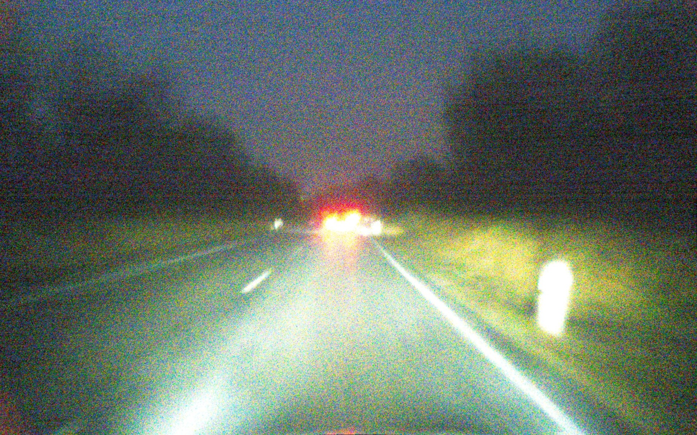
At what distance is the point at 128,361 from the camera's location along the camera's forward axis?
6189 mm

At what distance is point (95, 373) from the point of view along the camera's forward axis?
5.71 metres

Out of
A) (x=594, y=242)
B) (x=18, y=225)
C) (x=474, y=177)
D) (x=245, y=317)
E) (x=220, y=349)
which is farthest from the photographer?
(x=474, y=177)

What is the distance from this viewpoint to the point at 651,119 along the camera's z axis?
12.4 m

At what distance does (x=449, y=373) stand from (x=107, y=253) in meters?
20.3

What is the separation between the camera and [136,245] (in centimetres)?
2657

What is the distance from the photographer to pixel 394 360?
627 centimetres

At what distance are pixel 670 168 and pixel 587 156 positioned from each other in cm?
575

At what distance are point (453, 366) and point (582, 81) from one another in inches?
567

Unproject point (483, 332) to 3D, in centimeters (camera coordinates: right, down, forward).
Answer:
(167, 147, 760)

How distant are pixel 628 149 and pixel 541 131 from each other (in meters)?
7.95

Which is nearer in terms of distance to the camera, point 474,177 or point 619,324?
point 619,324

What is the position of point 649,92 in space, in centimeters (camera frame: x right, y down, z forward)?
(630, -246, 1252)

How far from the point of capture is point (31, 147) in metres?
27.9

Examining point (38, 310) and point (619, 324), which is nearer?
point (38, 310)

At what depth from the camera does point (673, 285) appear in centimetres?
1048

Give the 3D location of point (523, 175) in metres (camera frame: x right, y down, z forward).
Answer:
(6.56, -1.43, 22.74)

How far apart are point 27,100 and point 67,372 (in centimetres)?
2634

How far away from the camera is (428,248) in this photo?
27.5 m

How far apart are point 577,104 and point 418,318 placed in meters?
12.1

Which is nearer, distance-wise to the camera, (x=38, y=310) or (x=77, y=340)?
(x=77, y=340)

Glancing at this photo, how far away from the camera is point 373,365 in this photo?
6.16 metres

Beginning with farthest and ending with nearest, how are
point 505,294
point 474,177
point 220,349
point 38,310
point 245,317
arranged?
point 474,177 > point 505,294 > point 38,310 > point 245,317 > point 220,349
